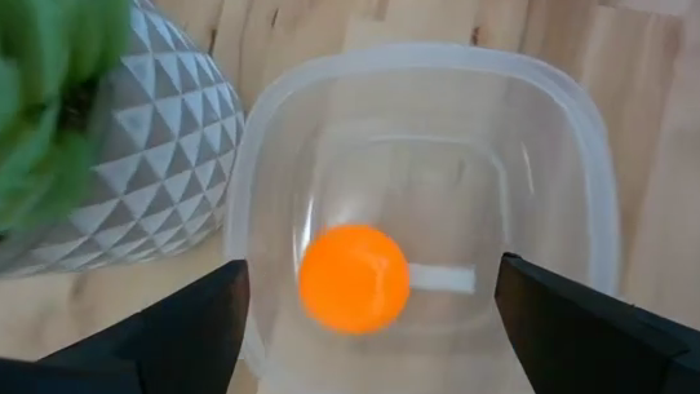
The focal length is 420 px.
the spot at pixel (9,65) depth estimate (centimeters):
10
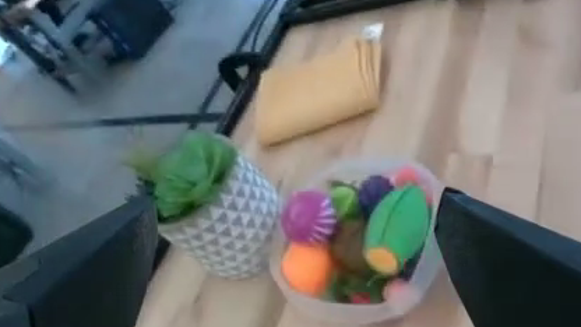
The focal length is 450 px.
the spot at pixel (161,10) depth estimate (centimeters):
379
